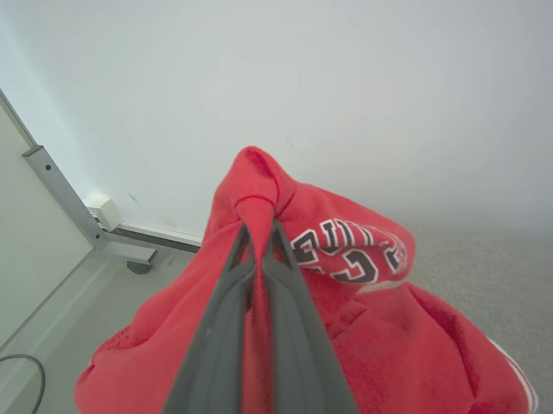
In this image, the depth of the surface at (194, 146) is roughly 20 inches.
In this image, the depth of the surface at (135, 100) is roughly 20 inches.
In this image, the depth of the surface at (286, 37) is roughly 15 inches.
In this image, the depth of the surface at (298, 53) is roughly 15 inches.
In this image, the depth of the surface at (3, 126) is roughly 20 inches.
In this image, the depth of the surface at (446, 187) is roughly 16 inches.
